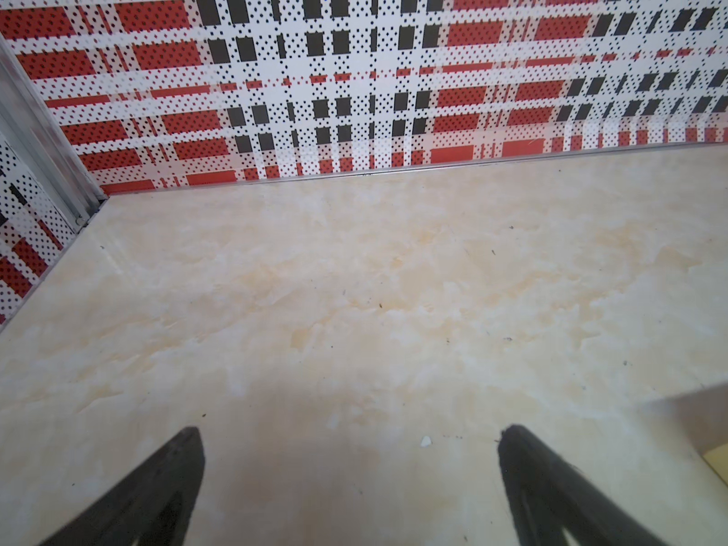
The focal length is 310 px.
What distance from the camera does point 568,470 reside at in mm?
78

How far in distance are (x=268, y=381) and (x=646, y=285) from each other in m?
0.325

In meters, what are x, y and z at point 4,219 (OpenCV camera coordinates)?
(-0.382, -0.053, 0.311)

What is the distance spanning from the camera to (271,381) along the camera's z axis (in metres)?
0.217

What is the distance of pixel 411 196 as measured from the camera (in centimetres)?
37.8

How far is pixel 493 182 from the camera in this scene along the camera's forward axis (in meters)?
0.397

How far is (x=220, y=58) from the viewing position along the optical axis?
1.142 ft

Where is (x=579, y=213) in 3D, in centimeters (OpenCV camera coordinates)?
(24.0, -6.3, 35.3)

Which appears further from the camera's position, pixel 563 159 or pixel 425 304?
pixel 563 159

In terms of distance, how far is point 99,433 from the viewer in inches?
7.55

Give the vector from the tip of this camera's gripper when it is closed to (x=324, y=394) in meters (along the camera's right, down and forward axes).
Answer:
(-0.023, 0.028, 0.115)

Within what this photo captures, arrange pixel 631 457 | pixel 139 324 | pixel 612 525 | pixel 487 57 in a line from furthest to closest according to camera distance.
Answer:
1. pixel 487 57
2. pixel 139 324
3. pixel 631 457
4. pixel 612 525

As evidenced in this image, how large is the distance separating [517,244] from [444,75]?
0.240 m

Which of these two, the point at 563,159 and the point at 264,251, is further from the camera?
the point at 563,159

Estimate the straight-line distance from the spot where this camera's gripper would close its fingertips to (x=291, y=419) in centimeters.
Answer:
11.9

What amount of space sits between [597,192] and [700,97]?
0.972 feet

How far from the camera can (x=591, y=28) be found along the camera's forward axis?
1.317 ft

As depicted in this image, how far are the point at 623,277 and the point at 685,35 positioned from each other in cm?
38.8

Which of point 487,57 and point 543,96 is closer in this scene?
point 487,57

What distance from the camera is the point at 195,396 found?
209 millimetres

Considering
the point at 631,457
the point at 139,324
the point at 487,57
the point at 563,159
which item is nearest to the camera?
the point at 631,457

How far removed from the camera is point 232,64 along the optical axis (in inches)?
13.95

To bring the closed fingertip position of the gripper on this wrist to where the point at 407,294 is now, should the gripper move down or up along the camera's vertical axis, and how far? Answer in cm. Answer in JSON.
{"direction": "up", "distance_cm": 3.3}

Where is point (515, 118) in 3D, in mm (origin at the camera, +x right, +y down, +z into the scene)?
(226, -216, 468)

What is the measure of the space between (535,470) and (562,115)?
54.5cm

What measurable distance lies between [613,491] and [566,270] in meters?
0.170

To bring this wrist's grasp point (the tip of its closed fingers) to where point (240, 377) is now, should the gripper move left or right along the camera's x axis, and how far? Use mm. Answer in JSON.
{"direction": "left", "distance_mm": 85}
